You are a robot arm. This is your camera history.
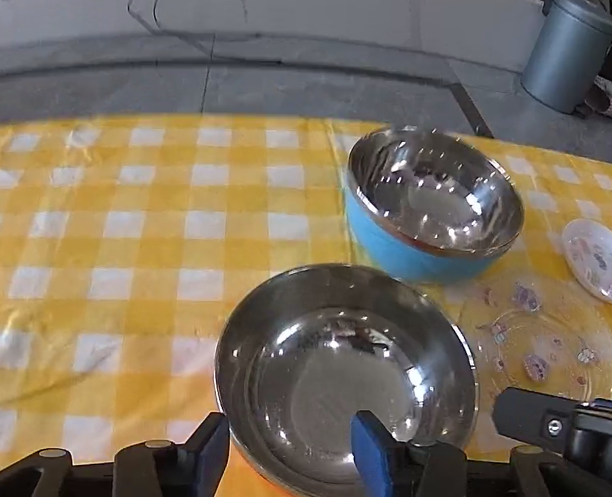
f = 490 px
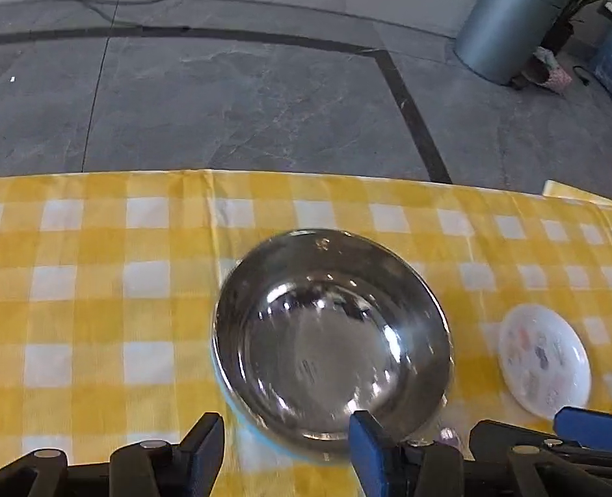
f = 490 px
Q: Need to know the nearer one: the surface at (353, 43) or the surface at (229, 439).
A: the surface at (229, 439)
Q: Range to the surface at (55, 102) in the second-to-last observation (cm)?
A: 115.8 centimeters
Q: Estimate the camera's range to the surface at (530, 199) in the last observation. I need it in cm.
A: 46.8 centimeters
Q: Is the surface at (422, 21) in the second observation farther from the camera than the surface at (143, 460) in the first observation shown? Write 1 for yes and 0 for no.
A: 1
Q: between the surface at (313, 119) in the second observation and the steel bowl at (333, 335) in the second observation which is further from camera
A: the surface at (313, 119) in the second observation
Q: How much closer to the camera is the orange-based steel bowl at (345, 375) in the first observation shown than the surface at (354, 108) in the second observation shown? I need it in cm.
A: 91.4 centimeters
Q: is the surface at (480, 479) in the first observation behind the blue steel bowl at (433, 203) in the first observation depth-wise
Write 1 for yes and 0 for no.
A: 0
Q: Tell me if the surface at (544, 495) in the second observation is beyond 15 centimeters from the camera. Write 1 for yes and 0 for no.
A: 0
